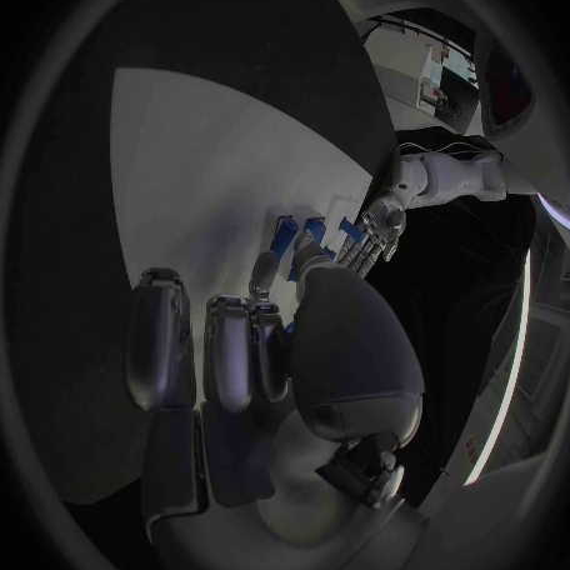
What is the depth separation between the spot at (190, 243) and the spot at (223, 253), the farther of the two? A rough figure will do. 3 cm
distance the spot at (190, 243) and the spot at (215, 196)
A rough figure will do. 3 cm
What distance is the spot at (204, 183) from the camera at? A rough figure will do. 9 cm
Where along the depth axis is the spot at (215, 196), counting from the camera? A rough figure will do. 10 cm
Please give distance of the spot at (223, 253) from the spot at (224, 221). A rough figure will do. 2 cm
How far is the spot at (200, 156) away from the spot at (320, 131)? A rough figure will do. 12 cm
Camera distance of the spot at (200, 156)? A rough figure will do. 8 cm
